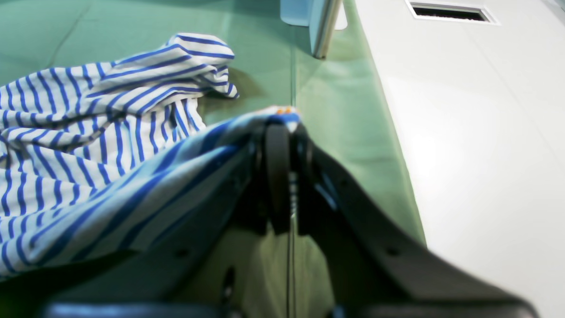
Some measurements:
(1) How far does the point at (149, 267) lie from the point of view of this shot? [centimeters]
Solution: 5.5
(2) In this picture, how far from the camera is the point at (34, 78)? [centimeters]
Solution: 37.1
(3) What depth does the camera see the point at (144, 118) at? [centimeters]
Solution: 35.5
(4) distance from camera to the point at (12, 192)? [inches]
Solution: 11.3
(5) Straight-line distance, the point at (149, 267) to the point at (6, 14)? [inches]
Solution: 26.1
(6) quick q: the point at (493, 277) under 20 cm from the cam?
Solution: No
